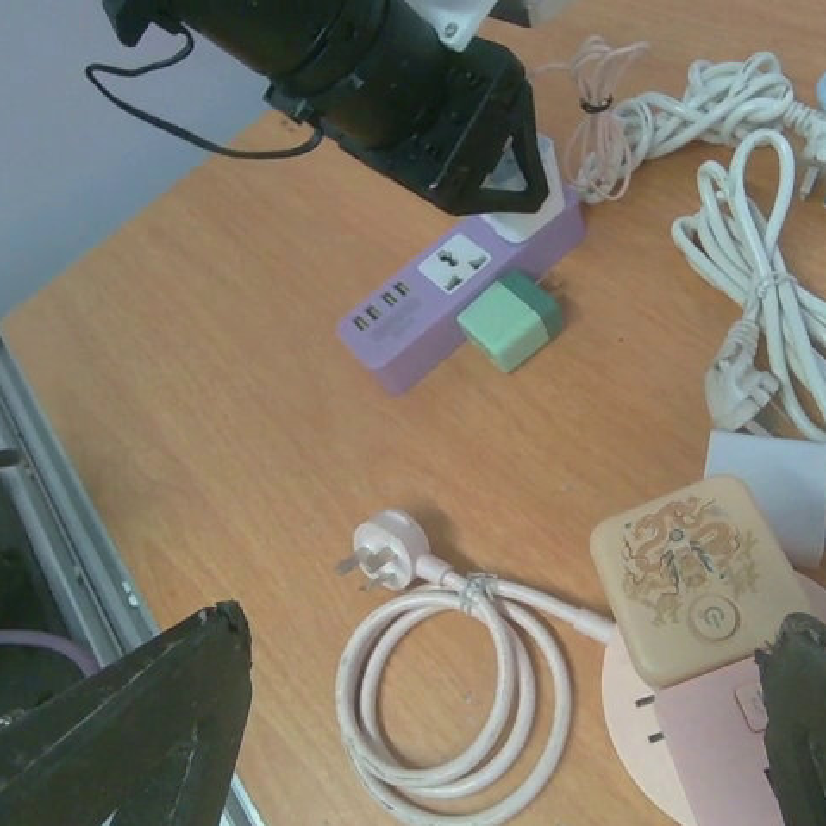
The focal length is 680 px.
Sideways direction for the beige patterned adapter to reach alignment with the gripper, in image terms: left.
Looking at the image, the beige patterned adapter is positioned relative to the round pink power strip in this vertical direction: up.
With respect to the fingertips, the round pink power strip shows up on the right side of the frame.
